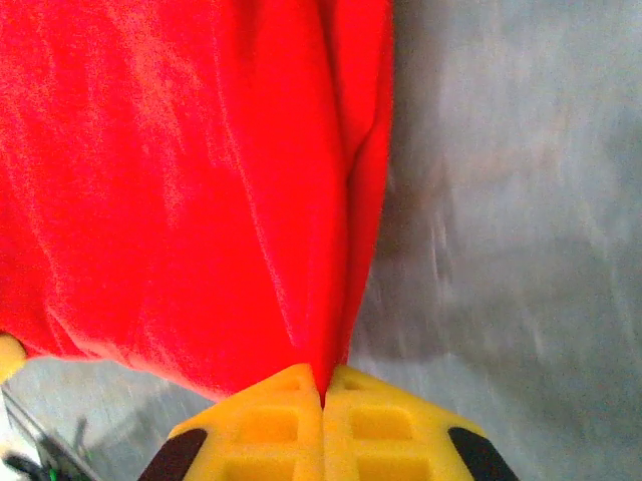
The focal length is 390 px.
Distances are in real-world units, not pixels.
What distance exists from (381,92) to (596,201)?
5.1 centimetres

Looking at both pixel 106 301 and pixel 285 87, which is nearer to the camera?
pixel 285 87

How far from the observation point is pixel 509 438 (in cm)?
9.4

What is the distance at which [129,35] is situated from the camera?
0.140 m

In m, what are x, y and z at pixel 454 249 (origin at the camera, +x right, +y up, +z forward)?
(0.031, -0.003, 0.094)

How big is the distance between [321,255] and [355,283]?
0.039 feet

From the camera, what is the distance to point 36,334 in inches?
7.85

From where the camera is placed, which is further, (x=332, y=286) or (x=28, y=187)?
(x=28, y=187)

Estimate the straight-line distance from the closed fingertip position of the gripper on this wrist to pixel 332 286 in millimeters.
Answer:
24

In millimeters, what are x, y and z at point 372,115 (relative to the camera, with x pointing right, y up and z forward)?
(11, 29, 93)

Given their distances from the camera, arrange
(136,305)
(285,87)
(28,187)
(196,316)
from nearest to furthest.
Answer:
(285,87)
(196,316)
(136,305)
(28,187)

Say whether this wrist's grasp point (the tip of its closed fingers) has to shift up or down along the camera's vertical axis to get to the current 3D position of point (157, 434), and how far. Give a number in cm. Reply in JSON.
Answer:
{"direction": "down", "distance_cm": 8.4}

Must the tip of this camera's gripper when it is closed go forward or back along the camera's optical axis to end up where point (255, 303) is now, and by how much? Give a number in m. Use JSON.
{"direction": "forward", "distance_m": 0.033}

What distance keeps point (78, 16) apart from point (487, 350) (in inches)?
7.44

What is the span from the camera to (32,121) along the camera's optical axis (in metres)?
0.187

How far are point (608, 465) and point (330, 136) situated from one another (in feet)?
0.307

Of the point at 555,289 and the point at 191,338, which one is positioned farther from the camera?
the point at 191,338

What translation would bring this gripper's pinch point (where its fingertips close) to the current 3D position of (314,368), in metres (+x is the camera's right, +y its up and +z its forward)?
(-0.003, 0.007, -0.008)

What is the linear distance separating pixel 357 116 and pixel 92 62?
0.415ft

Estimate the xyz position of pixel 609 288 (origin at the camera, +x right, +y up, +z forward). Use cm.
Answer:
(5.5, -1.0, 7.5)

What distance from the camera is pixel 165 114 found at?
0.459 ft

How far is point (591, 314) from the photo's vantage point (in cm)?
7.8

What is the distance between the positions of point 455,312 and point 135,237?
5.20 inches

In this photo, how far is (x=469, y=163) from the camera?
88mm

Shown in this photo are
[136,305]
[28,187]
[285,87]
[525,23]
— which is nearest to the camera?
[525,23]

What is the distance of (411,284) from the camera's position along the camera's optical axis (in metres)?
0.104

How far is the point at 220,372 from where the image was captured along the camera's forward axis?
135mm
